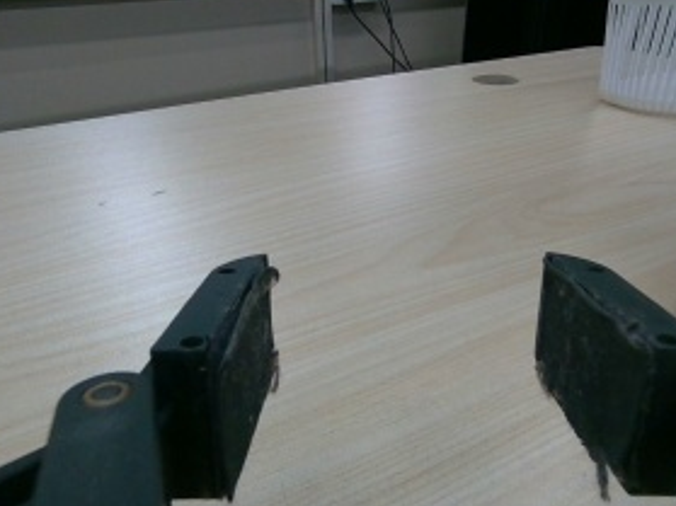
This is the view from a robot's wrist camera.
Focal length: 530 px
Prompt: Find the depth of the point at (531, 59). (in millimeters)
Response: 666 millimeters

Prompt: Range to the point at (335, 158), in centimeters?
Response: 37.1 centimeters

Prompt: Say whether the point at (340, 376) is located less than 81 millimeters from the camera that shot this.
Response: no

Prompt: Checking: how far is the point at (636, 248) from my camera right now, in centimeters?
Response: 25.4 centimeters

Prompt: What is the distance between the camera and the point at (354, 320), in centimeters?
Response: 21.3 centimeters

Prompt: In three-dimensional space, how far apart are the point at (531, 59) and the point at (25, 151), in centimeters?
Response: 57.7 centimeters

